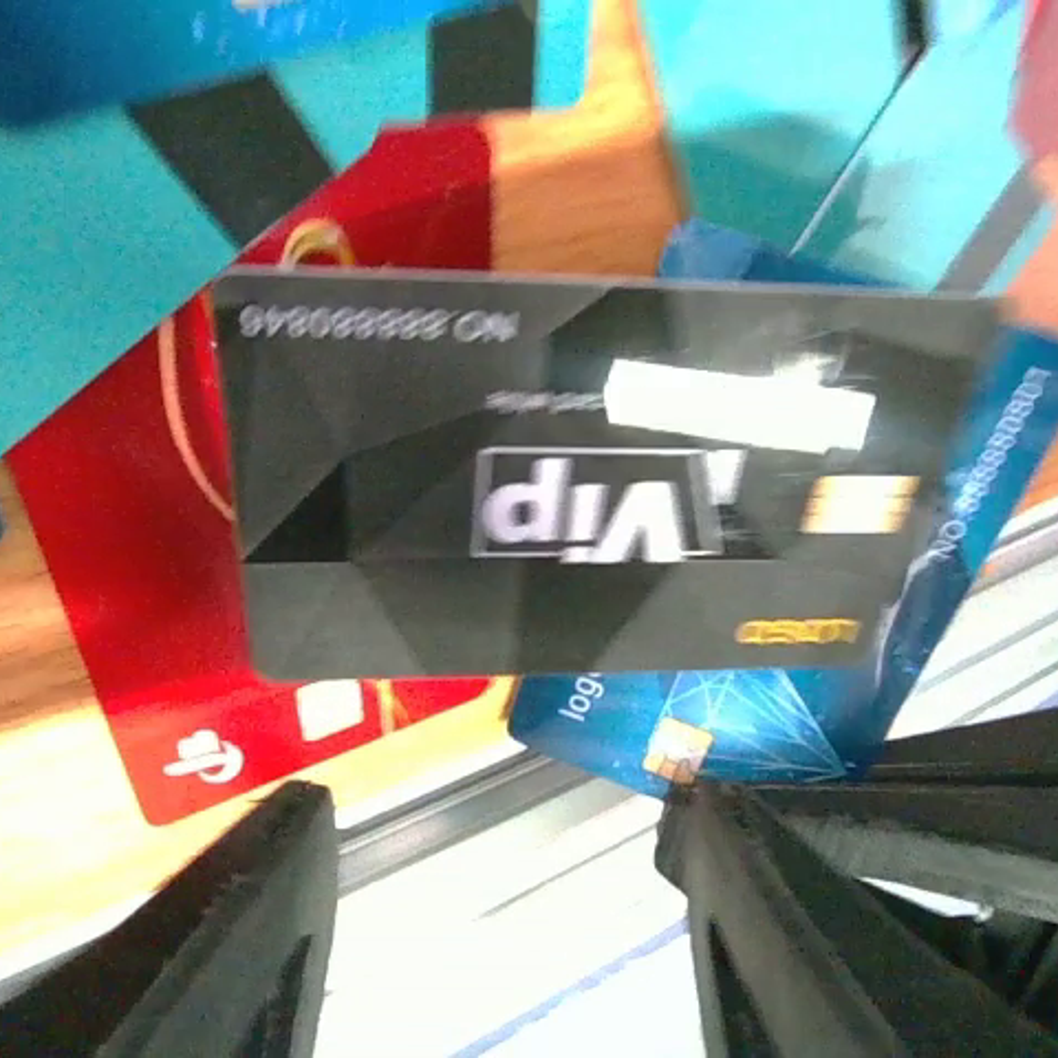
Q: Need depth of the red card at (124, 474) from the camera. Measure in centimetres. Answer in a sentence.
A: It's roughly 8.9 cm from the lens.
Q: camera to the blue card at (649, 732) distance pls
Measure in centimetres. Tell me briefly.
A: About 13.3 cm.
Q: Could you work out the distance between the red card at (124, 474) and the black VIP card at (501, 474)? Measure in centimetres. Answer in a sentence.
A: I'd say 3.9 cm.
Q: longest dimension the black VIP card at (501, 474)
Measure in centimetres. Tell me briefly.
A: About 8.0 cm.
